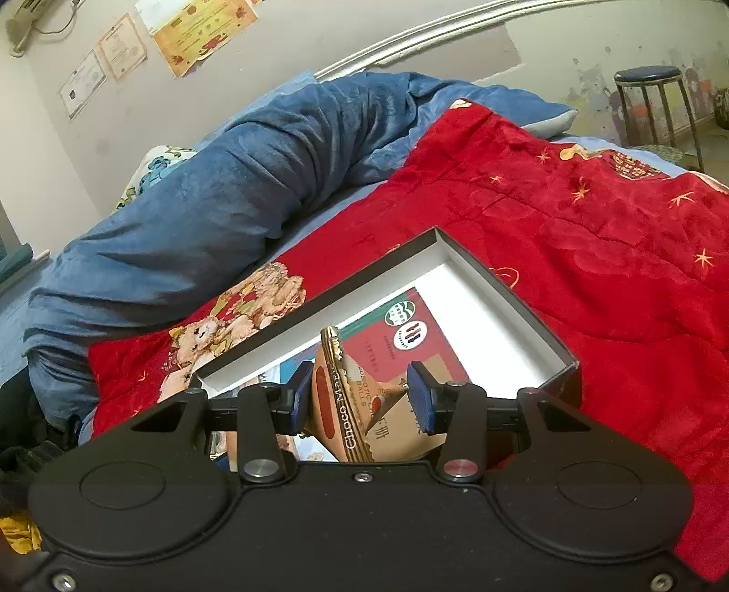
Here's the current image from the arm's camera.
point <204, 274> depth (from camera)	66cm.
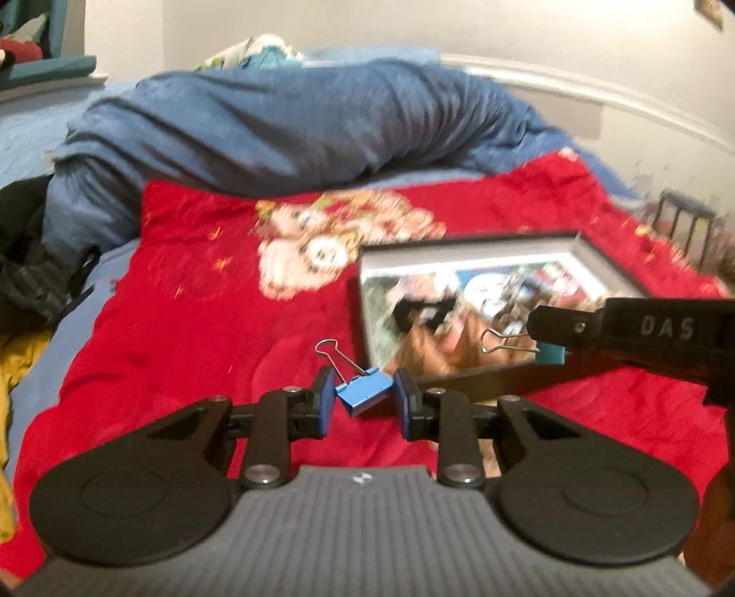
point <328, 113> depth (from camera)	62cm.
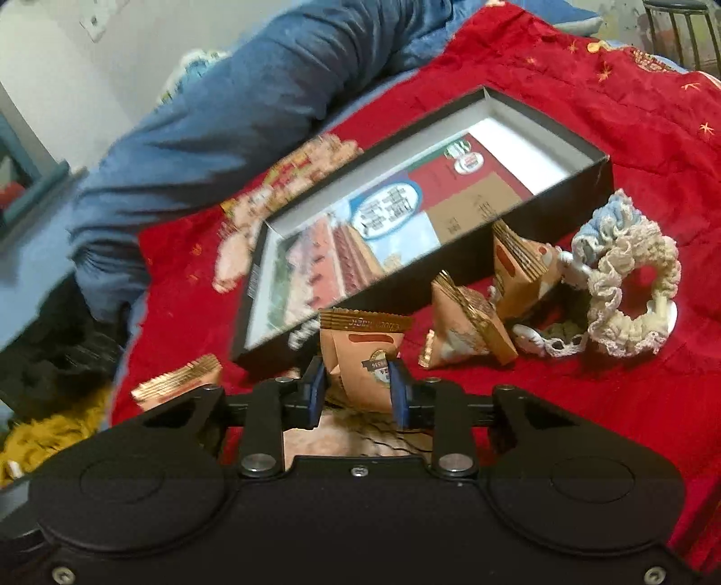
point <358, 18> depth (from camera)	58cm.
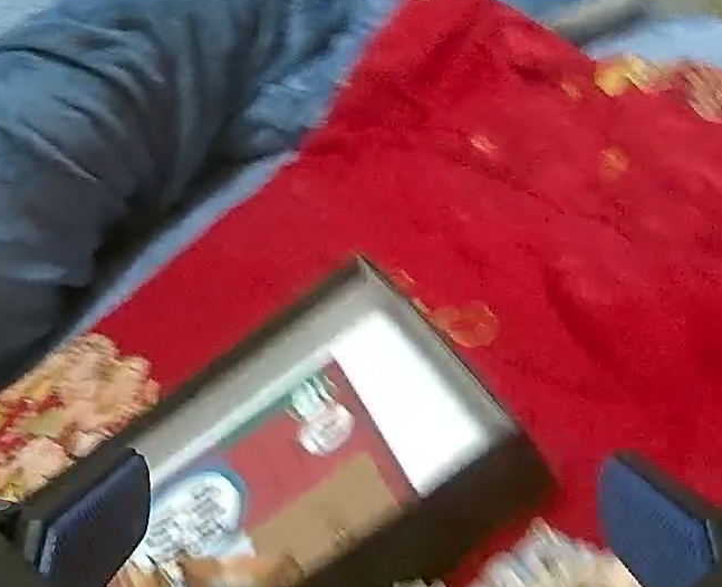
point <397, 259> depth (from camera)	56cm.
